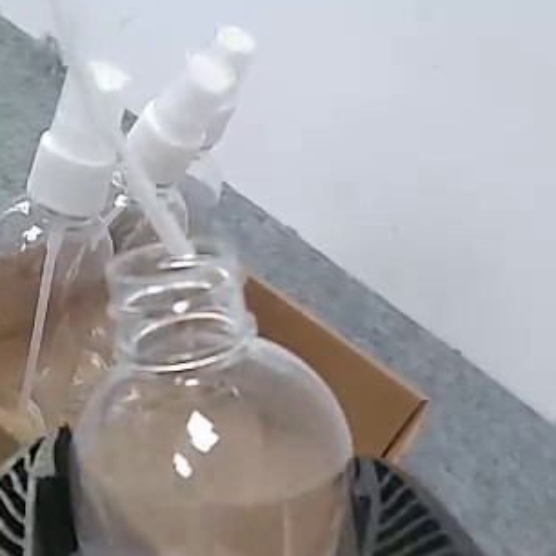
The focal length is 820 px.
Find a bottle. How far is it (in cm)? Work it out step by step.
Pixel: (211, 442)
Edge pixels: (75, 486), (346, 486)
Size in the image = 346 - 75 = 271 px
Physical size ≈ 3.9 cm
Depth = focal length · physical size / size in the image = 820 · 3.9 / 271 = 11.8 cm
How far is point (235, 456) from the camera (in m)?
0.114
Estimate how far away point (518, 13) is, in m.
0.416
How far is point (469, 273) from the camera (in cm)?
46.8
